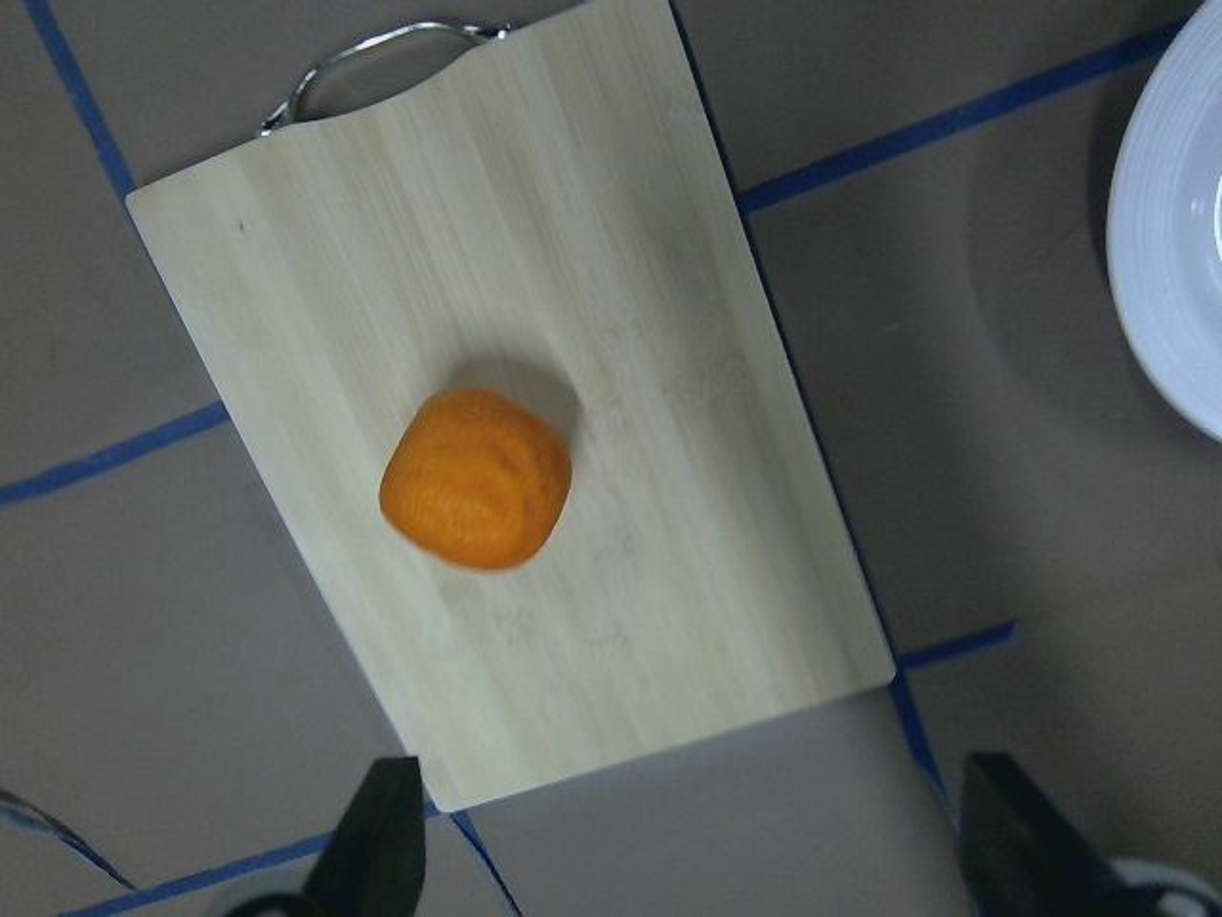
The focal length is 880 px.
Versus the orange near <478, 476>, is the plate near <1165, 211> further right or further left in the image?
right
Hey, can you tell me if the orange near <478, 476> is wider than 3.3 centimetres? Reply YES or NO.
YES.
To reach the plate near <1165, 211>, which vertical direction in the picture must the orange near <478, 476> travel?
up
